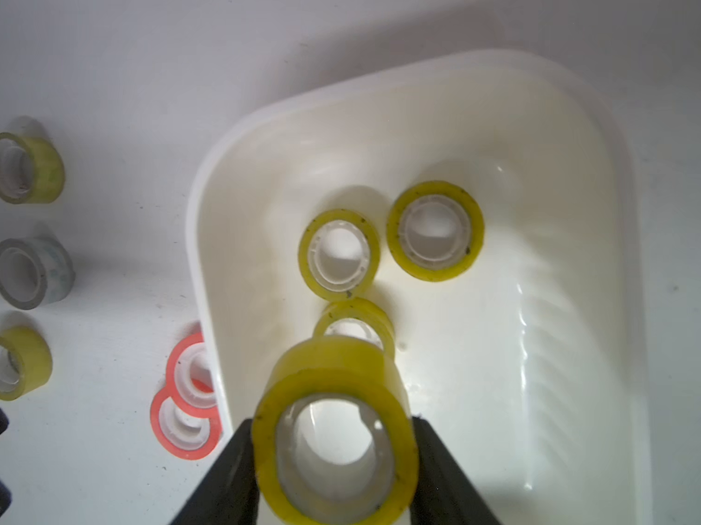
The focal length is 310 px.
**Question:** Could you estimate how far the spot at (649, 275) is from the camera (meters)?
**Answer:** 0.174 meters

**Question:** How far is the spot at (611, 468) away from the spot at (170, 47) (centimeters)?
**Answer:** 30.3 centimeters

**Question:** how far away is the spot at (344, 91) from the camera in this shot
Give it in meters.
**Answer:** 0.120 meters

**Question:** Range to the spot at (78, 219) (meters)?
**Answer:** 0.205 meters

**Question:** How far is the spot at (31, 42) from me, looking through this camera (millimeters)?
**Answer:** 188 millimeters

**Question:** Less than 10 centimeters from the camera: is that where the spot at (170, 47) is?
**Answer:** nope

